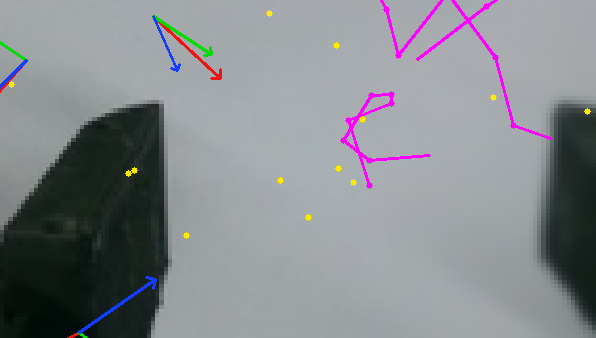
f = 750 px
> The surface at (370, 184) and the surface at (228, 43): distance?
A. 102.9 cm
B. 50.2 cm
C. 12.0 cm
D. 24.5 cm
C
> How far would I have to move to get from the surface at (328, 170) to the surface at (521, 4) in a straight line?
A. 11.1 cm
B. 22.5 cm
A
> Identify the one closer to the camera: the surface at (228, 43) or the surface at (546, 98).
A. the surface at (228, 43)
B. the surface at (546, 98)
B
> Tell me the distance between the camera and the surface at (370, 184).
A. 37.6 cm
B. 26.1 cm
B
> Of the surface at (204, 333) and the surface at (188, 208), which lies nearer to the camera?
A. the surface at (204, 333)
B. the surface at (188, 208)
A
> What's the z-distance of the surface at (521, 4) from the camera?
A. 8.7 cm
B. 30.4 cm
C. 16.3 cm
B
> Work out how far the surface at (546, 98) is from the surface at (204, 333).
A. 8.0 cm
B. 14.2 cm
B
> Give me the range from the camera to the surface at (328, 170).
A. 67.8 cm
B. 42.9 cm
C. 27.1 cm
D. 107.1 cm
C
